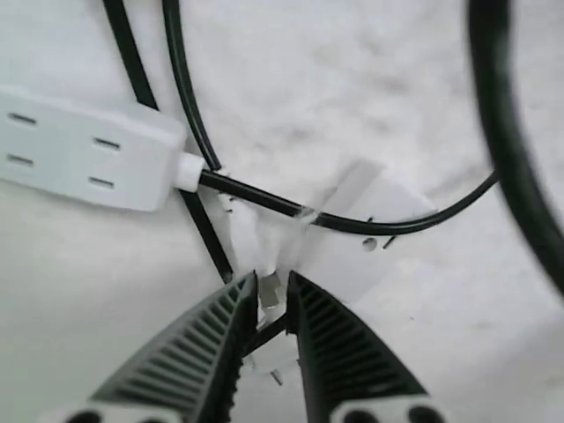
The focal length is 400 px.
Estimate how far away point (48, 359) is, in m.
0.18
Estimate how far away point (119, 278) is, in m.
0.17
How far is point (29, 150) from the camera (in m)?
0.12
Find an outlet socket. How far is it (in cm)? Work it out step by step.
Position in the image: (84, 159)
Endpoints: (81, 199), (94, 101)
Size in the image = √((94 − 81)² + (199 − 101)²) = 99 px
Physical size ≈ 3.1 cm
Depth = focal length × physical size ÷ size in the image = 400 × 3.1 ÷ 99 = 12.5 cm
